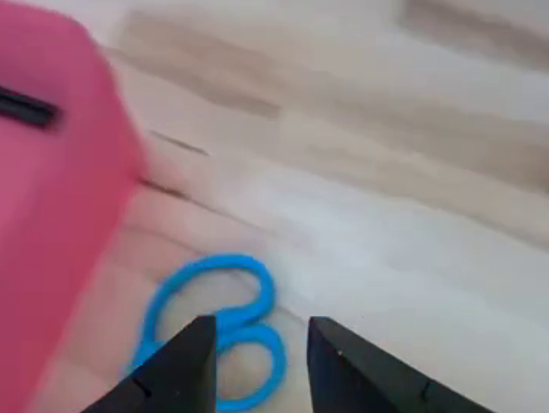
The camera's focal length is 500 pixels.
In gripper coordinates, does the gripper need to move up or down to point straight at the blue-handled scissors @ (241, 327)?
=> down
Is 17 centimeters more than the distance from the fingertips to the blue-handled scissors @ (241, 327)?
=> yes
